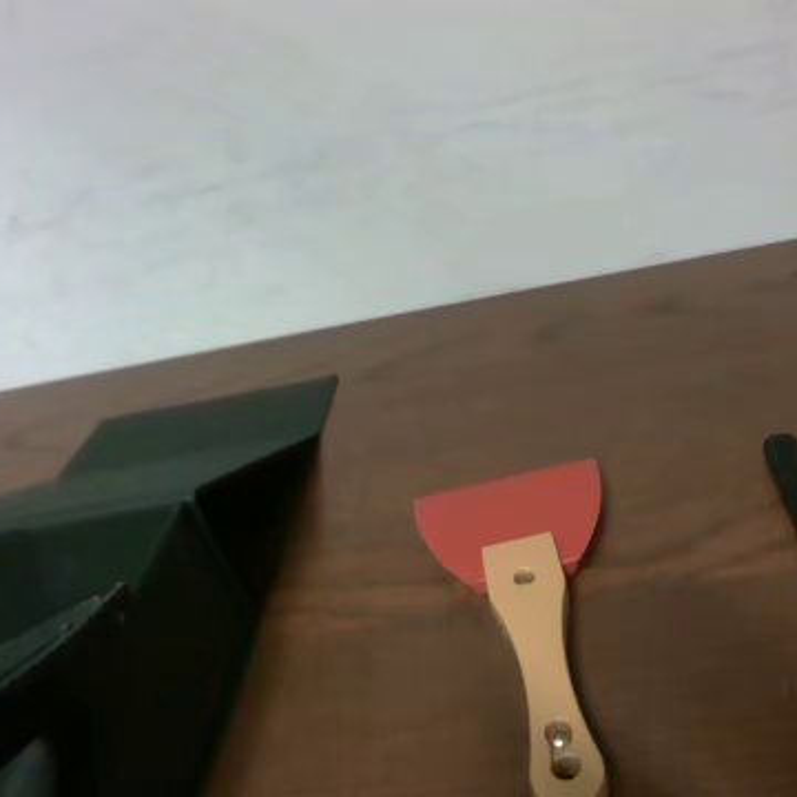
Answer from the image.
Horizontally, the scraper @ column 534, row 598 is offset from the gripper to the right.
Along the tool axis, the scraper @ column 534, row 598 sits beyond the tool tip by 17 cm.
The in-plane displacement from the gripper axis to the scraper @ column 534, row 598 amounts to 3 cm right and 13 cm down.
